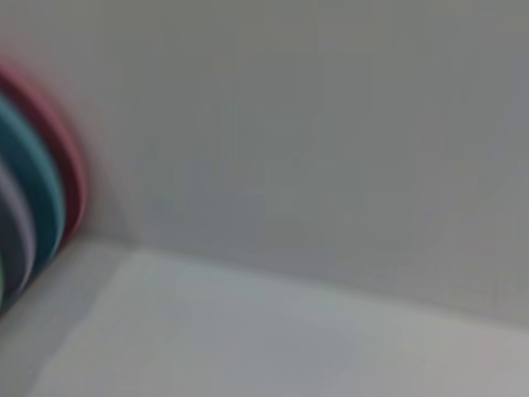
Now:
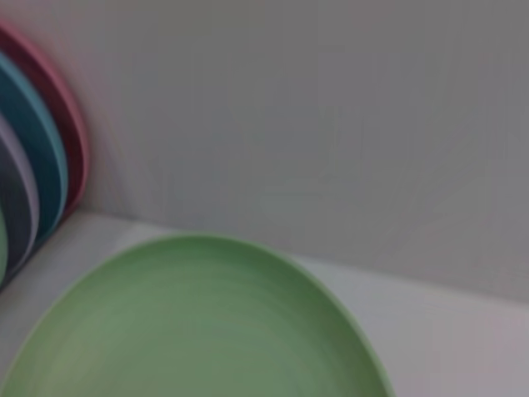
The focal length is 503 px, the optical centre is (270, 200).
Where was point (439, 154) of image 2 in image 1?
[446, 194]
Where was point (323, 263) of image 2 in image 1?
[326, 302]
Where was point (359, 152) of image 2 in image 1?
[362, 190]
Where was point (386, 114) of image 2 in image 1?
[390, 153]
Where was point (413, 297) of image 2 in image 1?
[421, 339]
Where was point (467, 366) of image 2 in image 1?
out of view
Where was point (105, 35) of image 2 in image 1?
[97, 73]
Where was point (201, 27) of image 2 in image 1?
[195, 66]
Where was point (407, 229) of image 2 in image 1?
[414, 269]
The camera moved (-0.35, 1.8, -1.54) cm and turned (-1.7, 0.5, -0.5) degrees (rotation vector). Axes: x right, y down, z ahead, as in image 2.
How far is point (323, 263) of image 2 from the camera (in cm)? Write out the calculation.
Match in image 1: (326, 302)
Lens distortion: small
Corrected for the turn = (326, 302) rotated by (1.7, -0.5, 0.5) degrees = (320, 287)
Shift in y = 287 - 263 = 24 px
Pixels from centre = 287 - 200 = 87 px
Depth = (focal length * move down - pixels from centre * move ahead) / shift = (503 * 1.8 - 87 * (-1.54)) / 24 = (905.4 - (-133.98)) / 24 = 1039.38 / 24 = 43.3 cm
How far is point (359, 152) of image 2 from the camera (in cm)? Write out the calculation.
Match in image 1: (362, 190)
Lens distortion: small
Corrected for the turn = (362, 190) rotated by (1.7, -0.5, 0.5) degrees = (358, 176)
Shift in y = 176 - 152 = 24 px
Pixels from centre = 176 - 200 = -24 px
Depth = (focal length * move down - pixels from centre * move ahead) / shift = (503 * 1.8 - (-24) * (-1.54)) / 24 = (905.4 - 36.96) / 24 = 868.44 / 24 = 36.2 cm
